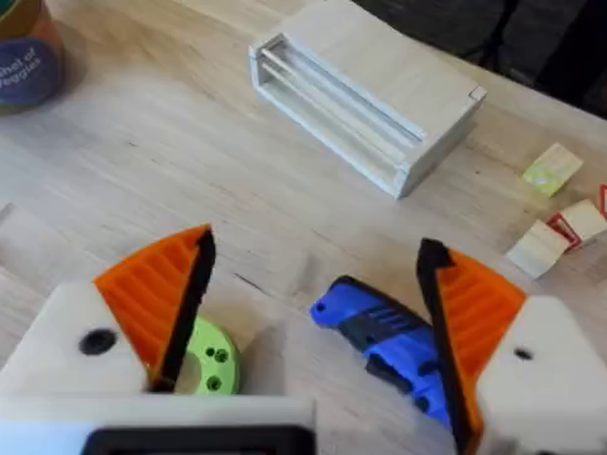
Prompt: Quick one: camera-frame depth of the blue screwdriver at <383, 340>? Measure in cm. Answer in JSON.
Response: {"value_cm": 32.0}

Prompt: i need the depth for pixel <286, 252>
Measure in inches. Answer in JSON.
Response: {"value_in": 15.1}

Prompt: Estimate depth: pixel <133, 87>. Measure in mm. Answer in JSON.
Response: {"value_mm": 457}

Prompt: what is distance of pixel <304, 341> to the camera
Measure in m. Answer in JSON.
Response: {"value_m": 0.354}

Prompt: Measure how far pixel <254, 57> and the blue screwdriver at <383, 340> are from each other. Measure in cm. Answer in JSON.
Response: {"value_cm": 27.0}

